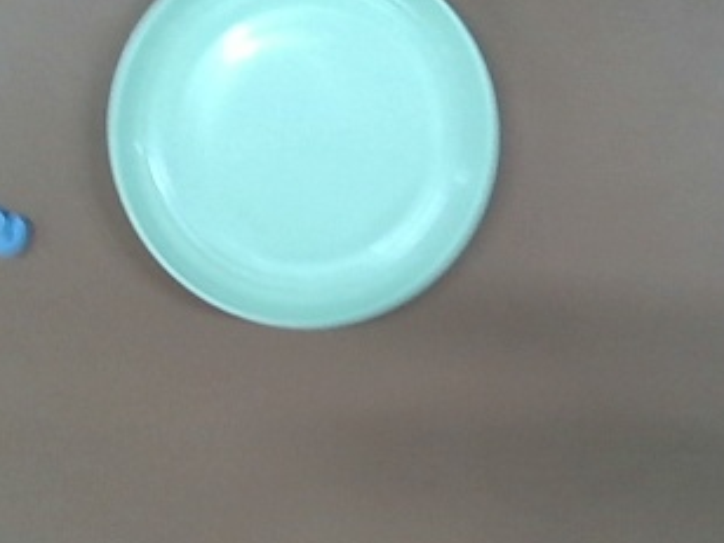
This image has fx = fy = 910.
**Estimate, in the real 3D scene, the distance from the surface at 581,57 to the empty green plate located at 302,130. Round it.**
Approx. 6 inches.

**What is the depth value of the surface at 518,128? Round it.**
Approx. 20 inches.

**depth of the surface at 577,276
Round it.**
Approx. 20 inches.

**What's the length of the vector from the surface at 367,476 to the surface at 577,276? Round it.**
Approx. 7 inches.

**Say the depth of the empty green plate located at 302,130. Round it.**
Approx. 19 inches.

**Depth estimate for the surface at 367,476, please. Round it.**
Approx. 21 inches.

